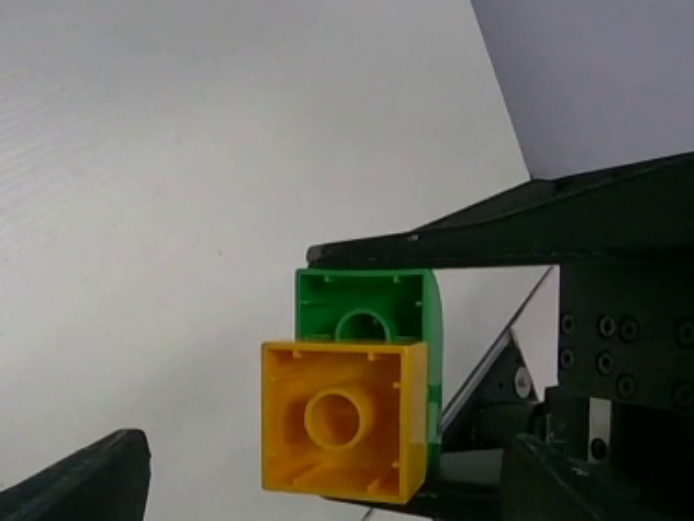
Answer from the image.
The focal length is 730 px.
The direction from the small green brick at column 344, row 305 to the plain yellow lego at column 344, row 404 in the image: down or up?
Down
Looking at the gripper camera image, is the plain yellow lego at column 344, row 404 wider than 0.8 inches?
Yes
